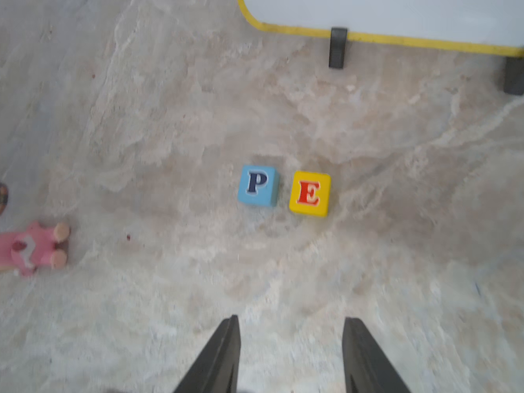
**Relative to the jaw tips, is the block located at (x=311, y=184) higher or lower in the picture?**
higher

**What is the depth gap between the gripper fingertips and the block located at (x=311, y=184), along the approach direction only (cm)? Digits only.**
12.2

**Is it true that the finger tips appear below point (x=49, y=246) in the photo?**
yes

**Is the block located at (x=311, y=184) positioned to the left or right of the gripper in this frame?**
right

